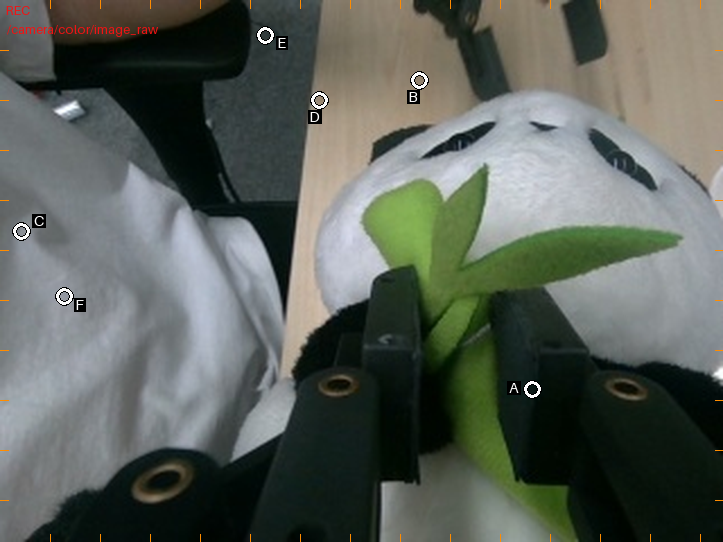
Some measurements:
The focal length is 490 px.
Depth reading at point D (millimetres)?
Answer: 428 mm
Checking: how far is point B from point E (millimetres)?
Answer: 1043 mm
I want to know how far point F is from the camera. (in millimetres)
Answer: 357 mm
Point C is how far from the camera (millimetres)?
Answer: 346 mm
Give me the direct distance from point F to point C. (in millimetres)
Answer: 50 mm
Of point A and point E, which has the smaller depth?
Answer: Point A
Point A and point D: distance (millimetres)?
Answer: 398 mm
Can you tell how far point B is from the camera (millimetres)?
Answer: 422 mm
